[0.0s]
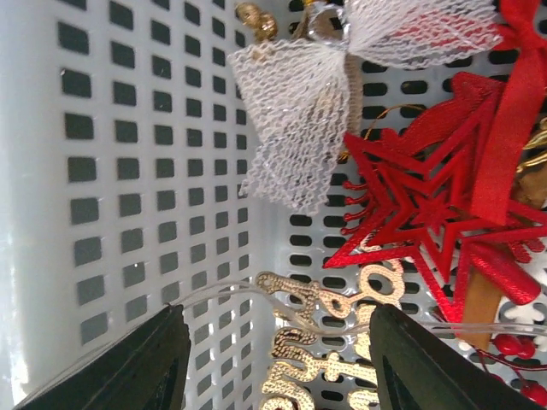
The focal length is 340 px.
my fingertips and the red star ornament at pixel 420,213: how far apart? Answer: 7.4 centimetres
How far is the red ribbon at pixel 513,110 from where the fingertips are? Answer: 11.2 centimetres
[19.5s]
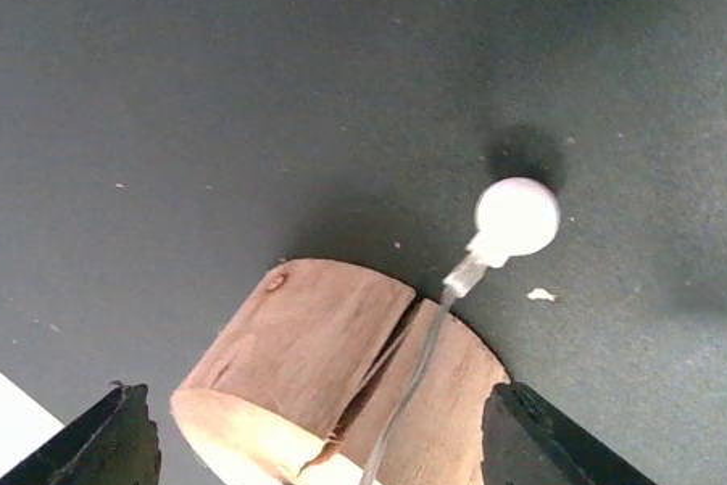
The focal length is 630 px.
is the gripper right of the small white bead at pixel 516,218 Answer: no
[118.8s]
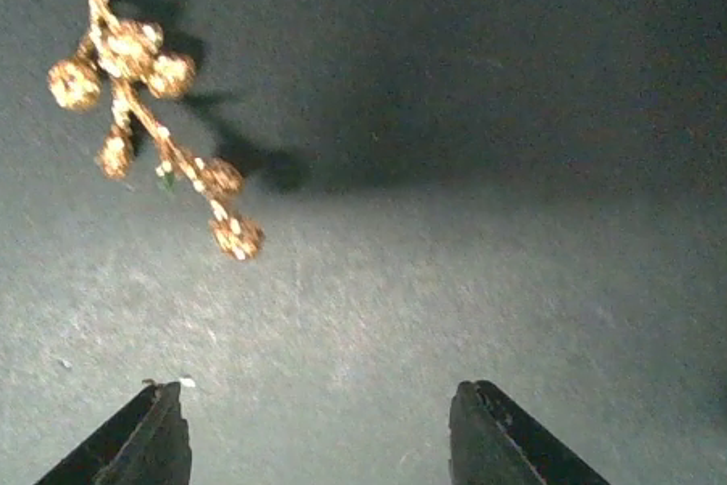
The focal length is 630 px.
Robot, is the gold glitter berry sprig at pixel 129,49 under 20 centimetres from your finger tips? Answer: yes
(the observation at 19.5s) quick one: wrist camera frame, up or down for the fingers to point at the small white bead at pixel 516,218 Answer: up
